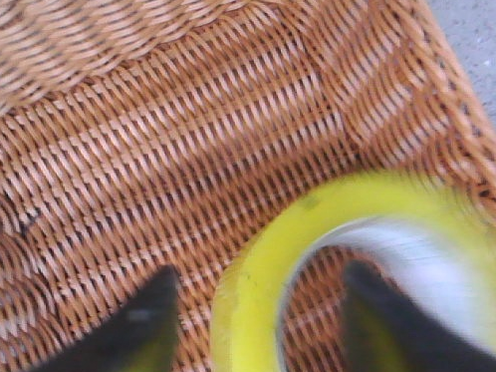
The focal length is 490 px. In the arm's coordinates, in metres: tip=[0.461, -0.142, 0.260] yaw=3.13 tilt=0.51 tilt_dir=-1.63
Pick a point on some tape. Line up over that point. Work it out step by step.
Tape: pixel (448, 260)
Spot straight below the gripper: (246, 297)
Offset right in the picture ≈ 0.087 m
Offset up in the picture ≈ 0.017 m
Picture right, in the arm's axes = (cos(yaw), sin(yaw)) = (cos(3.13), sin(3.13)) = (-1.000, 0.012)
Picture up, in the arm's axes = (-sin(yaw), cos(yaw)) = (-0.012, -1.000)
Move = offset right · picture right + offset up · picture up = 0.087 · (-1.000, 0.012) + 0.017 · (-0.012, -1.000) = (-0.087, -0.016) m
New position = tip + move = (0.461, -0.142) + (-0.087, -0.016) = (0.374, -0.158) m
Distance to move = √((-0.087)² + (-0.016)²) = 0.088 m
Lined up already (within 0.02 m)? 0.088 ≥ 0.02, so no
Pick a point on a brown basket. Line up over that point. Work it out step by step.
Brown basket: pixel (138, 111)
Spot straight below the gripper: (246, 297)
Offset right in the picture ≈ -0.055 m
Offset up in the picture ≈ 0.085 m
Picture right, in the arm's axes = (cos(yaw), sin(yaw)) = (cos(3.13), sin(3.13)) = (-1.000, 0.012)
Picture up, in the arm's axes = (-sin(yaw), cos(yaw)) = (-0.012, -1.000)
Move = offset right · picture right + offset up · picture up = -0.055 · (-1.000, 0.012) + 0.085 · (-0.012, -1.000) = (0.054, -0.086) m
New position = tip + move = (0.461, -0.142) + (0.054, -0.086) = (0.515, -0.228) m
Distance to move = √(0.054² + (-0.086)²) = 0.102 m
Lined up already (within 0.02 m)? 0.102 ≥ 0.02, so no
